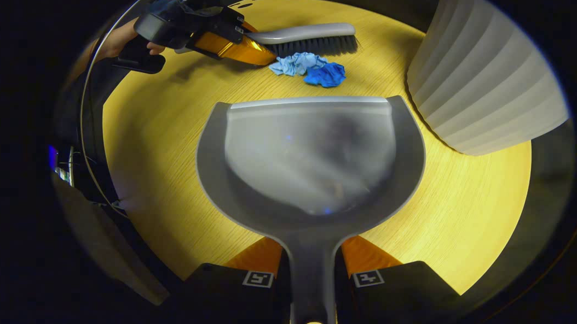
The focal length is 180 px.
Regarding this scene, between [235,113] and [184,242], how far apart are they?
0.666ft

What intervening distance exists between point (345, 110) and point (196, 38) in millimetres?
202

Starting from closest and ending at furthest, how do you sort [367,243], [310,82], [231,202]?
[367,243] < [231,202] < [310,82]

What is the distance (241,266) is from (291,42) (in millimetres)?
275

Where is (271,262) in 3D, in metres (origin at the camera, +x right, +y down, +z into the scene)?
(-0.012, 0.069, 0.090)

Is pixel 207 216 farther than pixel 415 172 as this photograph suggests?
Yes

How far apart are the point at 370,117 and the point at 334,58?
129mm

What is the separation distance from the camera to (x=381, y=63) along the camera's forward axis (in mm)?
193

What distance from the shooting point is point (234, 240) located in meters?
0.172

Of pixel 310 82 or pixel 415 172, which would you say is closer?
pixel 415 172

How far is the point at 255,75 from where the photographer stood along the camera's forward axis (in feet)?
0.736

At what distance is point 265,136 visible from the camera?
18.4 centimetres

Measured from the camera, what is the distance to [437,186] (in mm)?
140

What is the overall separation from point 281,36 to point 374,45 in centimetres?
16.2

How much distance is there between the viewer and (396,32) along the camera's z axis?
21.0 centimetres

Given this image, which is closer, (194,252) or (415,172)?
(415,172)

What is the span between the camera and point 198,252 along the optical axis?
174 millimetres

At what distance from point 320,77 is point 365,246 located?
21.0 centimetres

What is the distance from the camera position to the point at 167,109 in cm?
24.3

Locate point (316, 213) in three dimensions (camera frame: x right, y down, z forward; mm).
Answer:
(25, 55, 154)

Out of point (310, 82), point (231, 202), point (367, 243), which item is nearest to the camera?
point (367, 243)

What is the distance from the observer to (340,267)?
0.260ft

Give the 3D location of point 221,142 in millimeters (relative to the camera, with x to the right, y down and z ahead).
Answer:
(-74, -23, 183)
